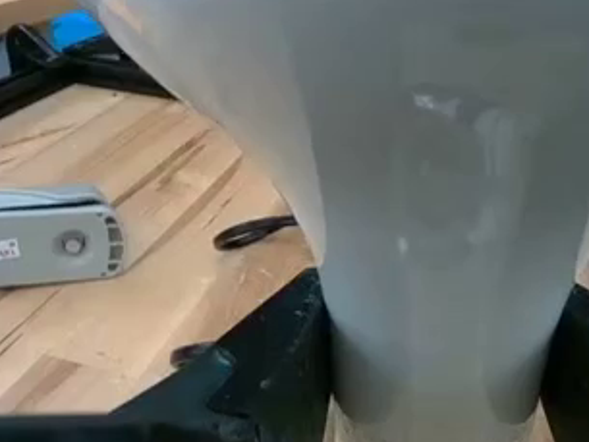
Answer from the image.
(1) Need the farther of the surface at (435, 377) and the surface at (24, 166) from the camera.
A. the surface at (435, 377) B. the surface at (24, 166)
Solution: B.
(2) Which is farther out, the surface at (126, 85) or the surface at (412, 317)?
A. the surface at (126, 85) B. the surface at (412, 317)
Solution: A.
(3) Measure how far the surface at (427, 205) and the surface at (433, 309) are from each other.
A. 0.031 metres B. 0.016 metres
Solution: B.
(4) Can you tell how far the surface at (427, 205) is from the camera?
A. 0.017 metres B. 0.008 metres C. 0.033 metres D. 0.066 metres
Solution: D.
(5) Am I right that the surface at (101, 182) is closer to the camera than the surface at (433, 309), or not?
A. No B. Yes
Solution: A.
